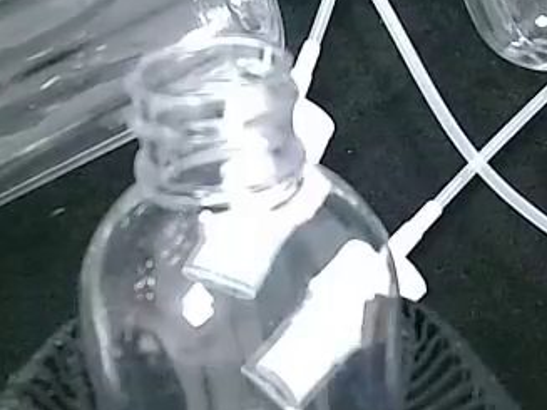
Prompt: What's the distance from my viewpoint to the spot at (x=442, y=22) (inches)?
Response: 7.5 in.

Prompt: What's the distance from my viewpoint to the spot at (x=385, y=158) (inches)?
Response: 7.4 in.

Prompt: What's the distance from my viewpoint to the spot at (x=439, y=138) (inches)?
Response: 7.4 in.

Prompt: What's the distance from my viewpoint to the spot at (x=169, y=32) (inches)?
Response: 6.4 in.

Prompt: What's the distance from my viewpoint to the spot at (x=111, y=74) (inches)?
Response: 6.4 in.

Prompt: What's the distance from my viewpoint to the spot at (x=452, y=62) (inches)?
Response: 7.5 in.

